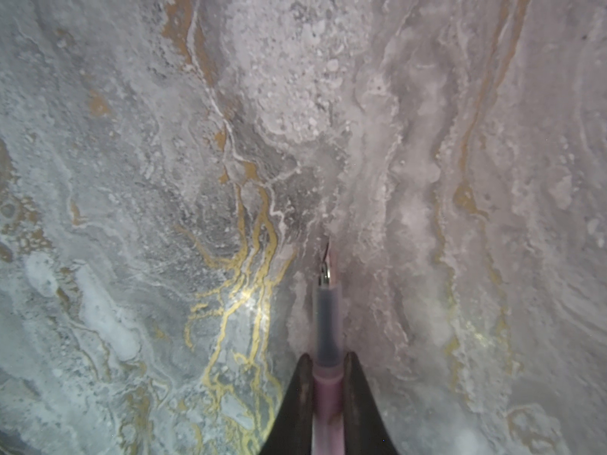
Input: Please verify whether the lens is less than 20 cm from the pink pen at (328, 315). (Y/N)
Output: Y.
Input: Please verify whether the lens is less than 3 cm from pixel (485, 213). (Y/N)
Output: N.
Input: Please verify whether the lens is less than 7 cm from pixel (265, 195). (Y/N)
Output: N.
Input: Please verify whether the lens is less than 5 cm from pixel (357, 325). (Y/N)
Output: N.
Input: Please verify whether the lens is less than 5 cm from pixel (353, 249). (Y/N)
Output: N.
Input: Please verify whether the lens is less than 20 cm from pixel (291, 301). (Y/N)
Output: Y.
